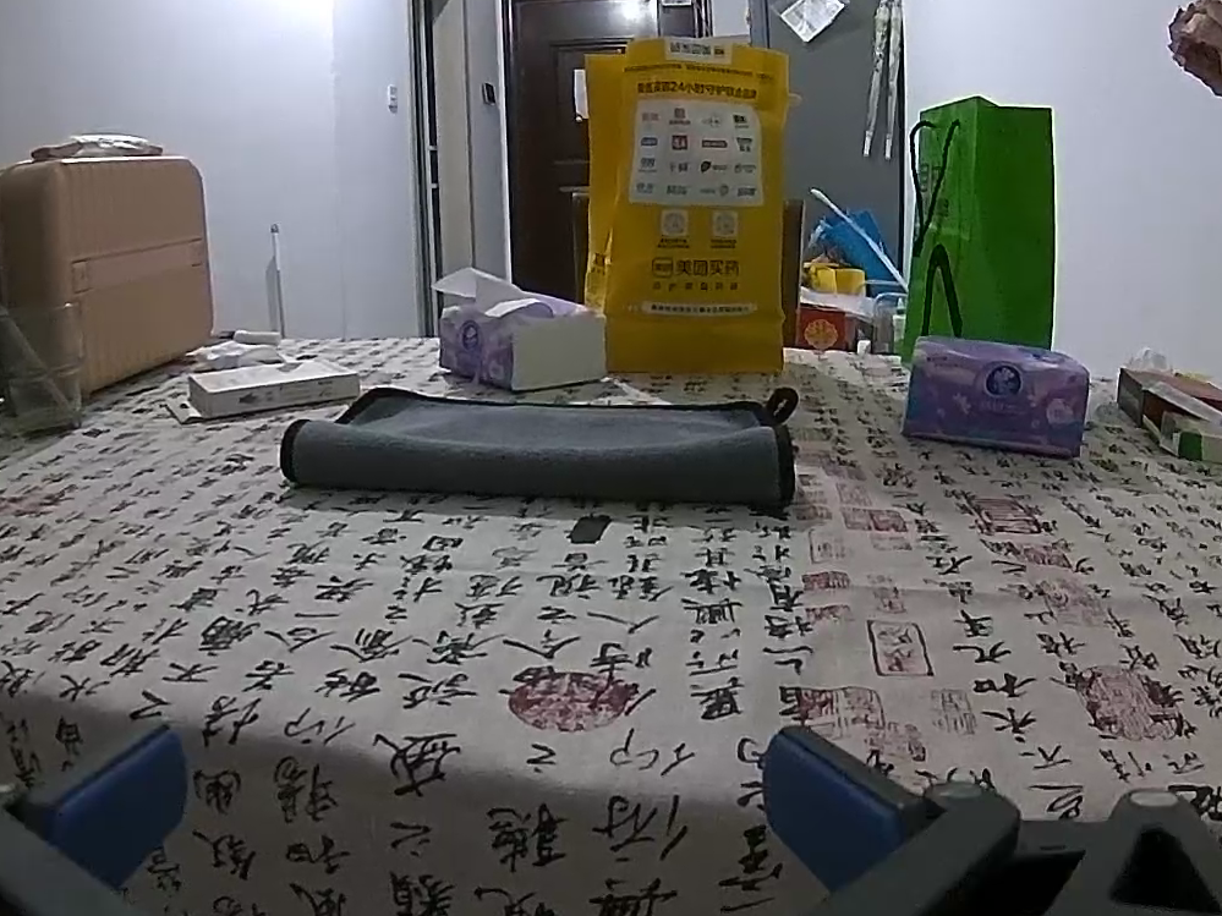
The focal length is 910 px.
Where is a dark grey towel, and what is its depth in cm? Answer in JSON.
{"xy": [398, 439], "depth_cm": 51.7}
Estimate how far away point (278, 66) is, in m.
2.921
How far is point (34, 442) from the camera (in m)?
0.671
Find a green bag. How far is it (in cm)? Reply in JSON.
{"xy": [981, 246], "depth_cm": 67.5}
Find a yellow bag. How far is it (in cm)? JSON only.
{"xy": [683, 274], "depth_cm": 77.7}
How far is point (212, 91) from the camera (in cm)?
299.4
